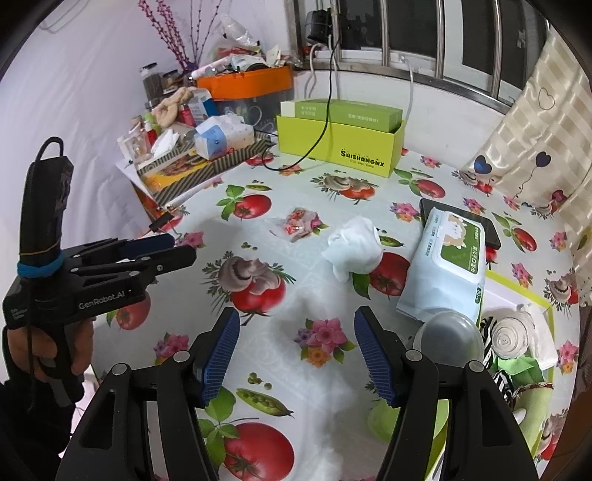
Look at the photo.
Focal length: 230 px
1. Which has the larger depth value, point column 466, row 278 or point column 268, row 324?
point column 268, row 324
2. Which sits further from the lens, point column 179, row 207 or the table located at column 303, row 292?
point column 179, row 207
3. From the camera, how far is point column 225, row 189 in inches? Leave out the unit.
16.6
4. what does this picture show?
a black gripper with blue pads reaching over a cluttered table with a tomato-and-flower print cover, while someone's hand holds a similar device on the left.
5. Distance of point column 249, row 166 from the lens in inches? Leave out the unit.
18.9
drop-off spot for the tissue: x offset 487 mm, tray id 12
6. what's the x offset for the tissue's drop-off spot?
the x offset is 487 mm.
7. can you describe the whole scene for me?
a table with a white cover printed with tomatoes, mushrooms and flowers sits by a barred window, with a crumpled white tissue and a small crumpled wrapper near the middle. around the edges there's a pack of wipes, a yellow-green box, a cluttered pile of stuff with an orange container, and a tray holding rolled cloths. two black gripper fingers with blue pads reach in from the bottom, and a hand on the left holds another black gripper device.
